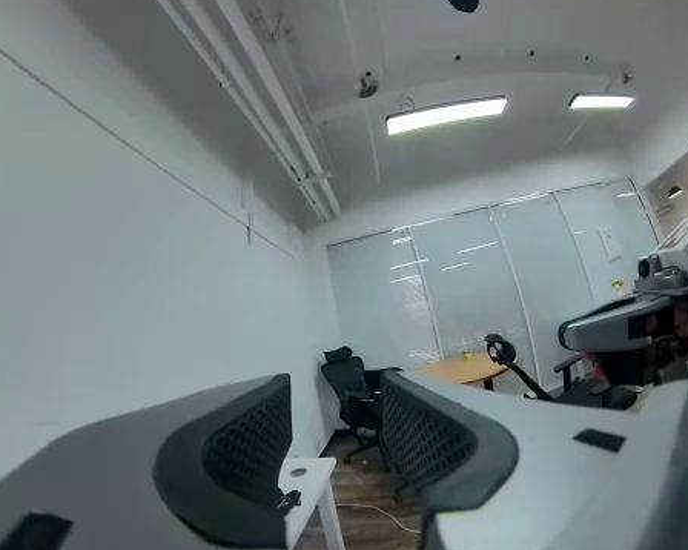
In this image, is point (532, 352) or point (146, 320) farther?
point (532, 352)

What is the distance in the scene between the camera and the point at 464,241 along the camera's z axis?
2.655 meters

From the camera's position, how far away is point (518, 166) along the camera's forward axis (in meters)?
2.665

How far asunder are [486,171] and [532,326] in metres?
2.121

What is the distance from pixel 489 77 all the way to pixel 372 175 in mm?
1970

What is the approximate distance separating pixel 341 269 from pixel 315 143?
4.967 feet

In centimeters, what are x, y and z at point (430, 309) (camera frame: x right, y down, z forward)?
(100.7, 40.9, 259.6)

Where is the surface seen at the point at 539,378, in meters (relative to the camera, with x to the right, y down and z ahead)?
(2.297, 1.255, 2.150)

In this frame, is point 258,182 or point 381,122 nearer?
point 258,182

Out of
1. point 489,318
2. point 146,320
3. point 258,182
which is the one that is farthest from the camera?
point 489,318

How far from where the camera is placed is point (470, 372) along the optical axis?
1.622 meters

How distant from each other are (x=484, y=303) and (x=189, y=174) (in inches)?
118.48

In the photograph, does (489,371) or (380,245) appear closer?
(489,371)

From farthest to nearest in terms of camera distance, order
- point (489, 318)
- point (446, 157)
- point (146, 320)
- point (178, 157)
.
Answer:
point (446, 157) → point (489, 318) → point (178, 157) → point (146, 320)

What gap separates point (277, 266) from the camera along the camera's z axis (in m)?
2.057

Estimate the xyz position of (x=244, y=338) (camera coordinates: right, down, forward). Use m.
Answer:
(-0.617, 0.405, 1.364)

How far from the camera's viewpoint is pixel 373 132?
2.703 meters

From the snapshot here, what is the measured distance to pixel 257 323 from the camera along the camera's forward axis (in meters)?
1.544

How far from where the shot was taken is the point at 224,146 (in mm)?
1506

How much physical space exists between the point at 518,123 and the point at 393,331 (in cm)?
367.4

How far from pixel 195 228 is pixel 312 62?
2081mm

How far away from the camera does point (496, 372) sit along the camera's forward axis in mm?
1431

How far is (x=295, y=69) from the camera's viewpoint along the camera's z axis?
184.0 centimetres
